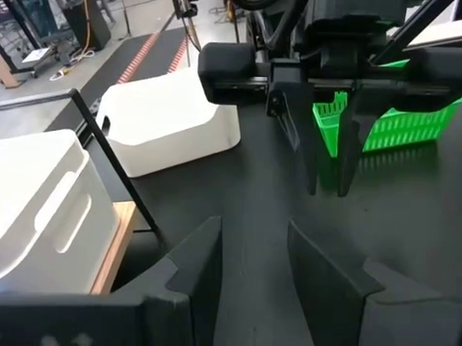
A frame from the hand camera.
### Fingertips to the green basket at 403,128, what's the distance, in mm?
~313 millimetres

